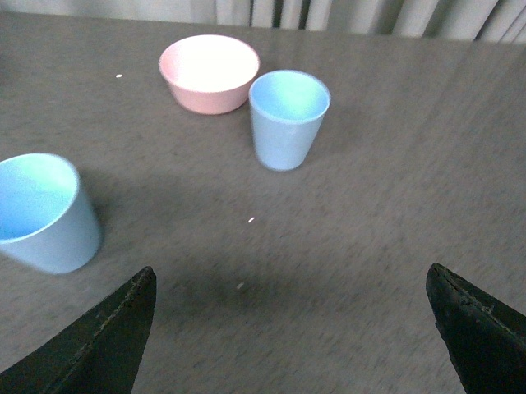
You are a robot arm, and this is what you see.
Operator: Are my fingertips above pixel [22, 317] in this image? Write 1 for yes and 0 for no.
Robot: 1
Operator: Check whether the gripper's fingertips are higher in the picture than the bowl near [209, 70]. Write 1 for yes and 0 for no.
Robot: 0
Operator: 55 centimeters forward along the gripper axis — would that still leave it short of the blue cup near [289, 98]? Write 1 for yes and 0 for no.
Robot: 0
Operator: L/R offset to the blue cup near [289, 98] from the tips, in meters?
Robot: 0.019 meters right
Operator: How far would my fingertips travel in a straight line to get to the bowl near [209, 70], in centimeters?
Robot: 40.3 centimeters
